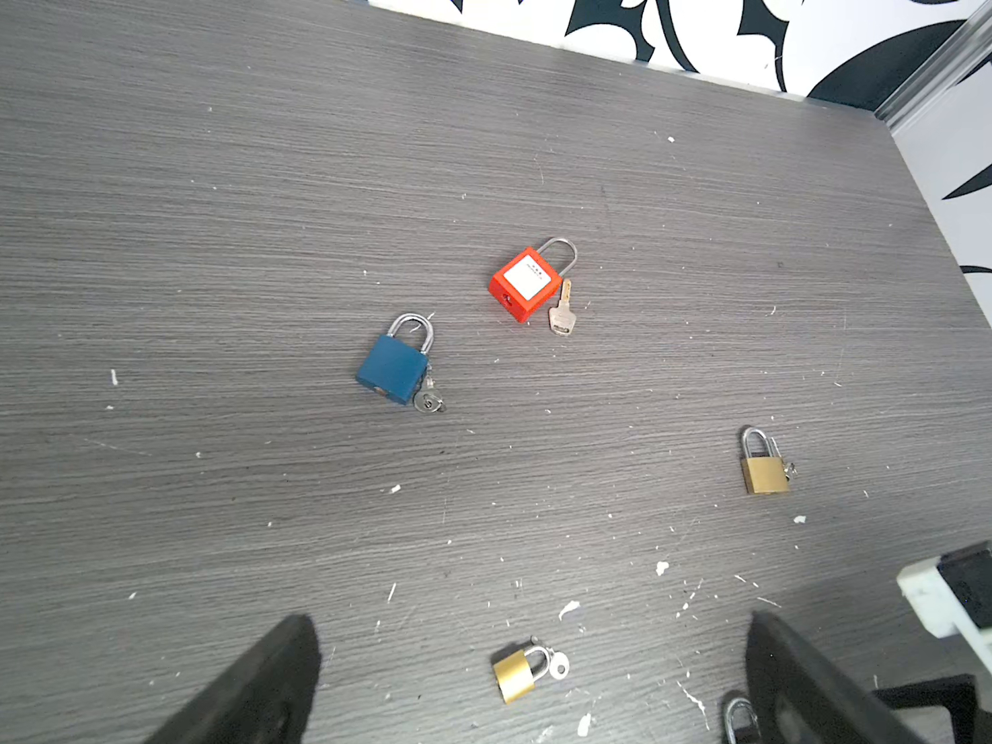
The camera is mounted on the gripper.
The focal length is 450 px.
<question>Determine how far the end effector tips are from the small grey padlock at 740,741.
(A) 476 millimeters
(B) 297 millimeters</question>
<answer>(B)</answer>
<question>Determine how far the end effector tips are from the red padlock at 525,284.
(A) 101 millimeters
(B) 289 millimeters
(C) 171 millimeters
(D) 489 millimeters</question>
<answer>(B)</answer>
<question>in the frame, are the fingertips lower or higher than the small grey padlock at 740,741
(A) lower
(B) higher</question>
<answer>(B)</answer>
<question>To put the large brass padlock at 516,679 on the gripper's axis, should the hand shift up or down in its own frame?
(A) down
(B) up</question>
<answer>(A)</answer>
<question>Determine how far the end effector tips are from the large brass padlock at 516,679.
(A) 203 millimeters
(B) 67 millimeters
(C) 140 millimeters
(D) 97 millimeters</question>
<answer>(A)</answer>
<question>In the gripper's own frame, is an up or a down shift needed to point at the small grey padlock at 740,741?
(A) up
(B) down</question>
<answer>(B)</answer>
